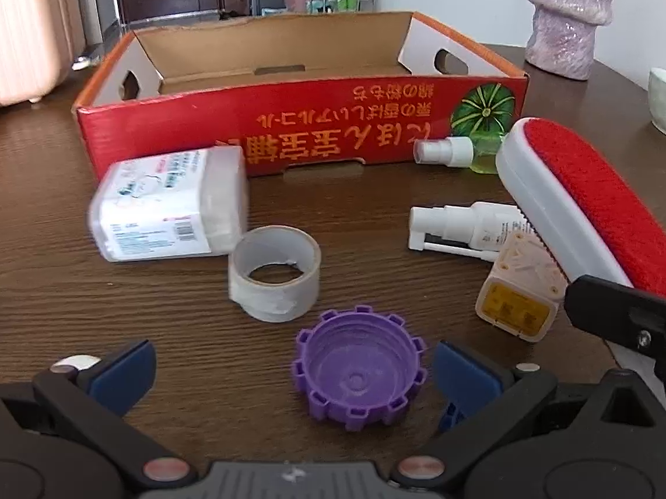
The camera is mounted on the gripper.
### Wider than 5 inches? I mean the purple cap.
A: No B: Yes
A

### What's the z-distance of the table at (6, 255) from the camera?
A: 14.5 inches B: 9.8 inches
B

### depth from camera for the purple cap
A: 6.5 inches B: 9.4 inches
A

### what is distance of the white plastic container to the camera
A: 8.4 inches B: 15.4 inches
A

